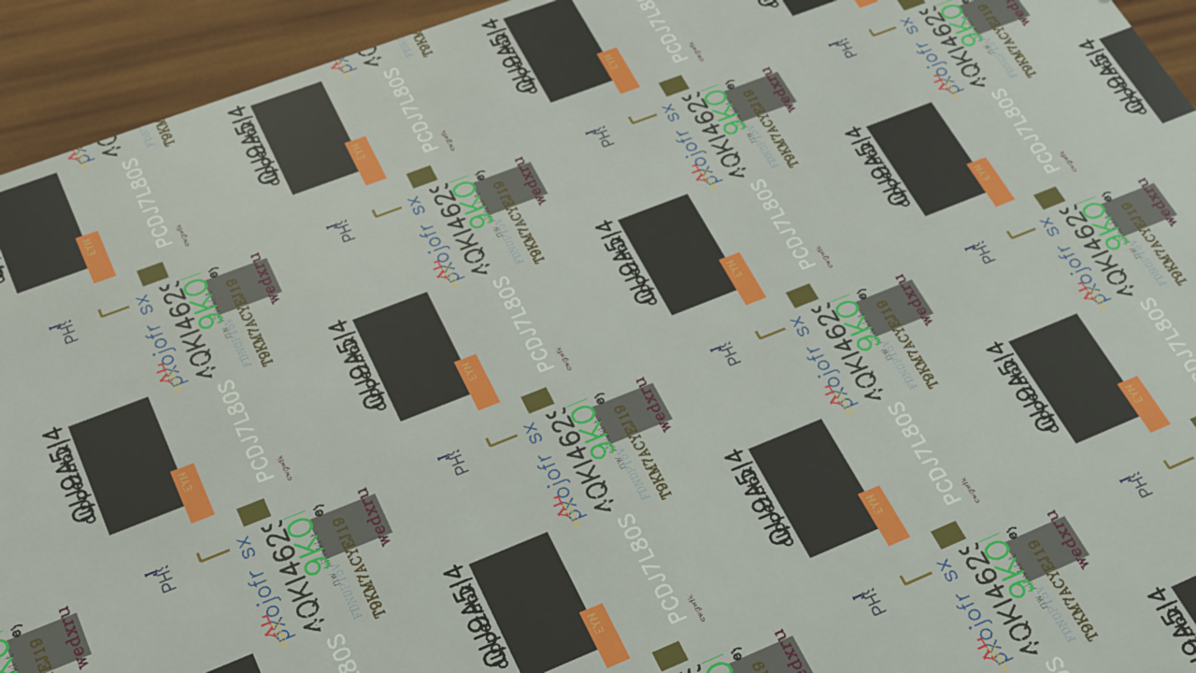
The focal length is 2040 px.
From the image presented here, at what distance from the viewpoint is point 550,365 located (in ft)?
1.17

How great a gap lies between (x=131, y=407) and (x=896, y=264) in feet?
0.45

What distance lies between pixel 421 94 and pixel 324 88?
0.061ft

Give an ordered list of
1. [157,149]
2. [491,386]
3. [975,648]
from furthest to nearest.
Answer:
[157,149] > [491,386] > [975,648]

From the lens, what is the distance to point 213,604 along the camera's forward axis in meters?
0.33

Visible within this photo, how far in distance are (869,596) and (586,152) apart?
101 mm

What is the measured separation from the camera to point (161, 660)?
12.85 inches

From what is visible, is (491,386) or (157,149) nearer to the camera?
(491,386)

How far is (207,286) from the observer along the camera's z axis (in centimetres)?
36.3

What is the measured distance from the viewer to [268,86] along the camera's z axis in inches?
15.21

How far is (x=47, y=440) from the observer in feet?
1.14

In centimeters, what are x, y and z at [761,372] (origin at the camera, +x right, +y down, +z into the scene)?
(2.8, 0.6, 35.6)

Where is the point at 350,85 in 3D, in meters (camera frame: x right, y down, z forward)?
(-0.047, -0.048, 0.387)

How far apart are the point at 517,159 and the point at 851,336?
0.231 feet

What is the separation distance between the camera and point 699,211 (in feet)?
1.23

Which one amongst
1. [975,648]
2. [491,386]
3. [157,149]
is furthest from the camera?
[157,149]

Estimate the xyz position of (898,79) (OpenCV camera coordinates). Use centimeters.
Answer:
(5.7, -4.9, 39.1)

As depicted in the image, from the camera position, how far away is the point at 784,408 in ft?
1.16

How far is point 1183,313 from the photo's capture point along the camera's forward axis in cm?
36.5

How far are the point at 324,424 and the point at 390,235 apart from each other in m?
0.04

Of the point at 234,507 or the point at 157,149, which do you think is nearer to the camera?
the point at 234,507

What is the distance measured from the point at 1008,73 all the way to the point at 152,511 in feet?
0.59
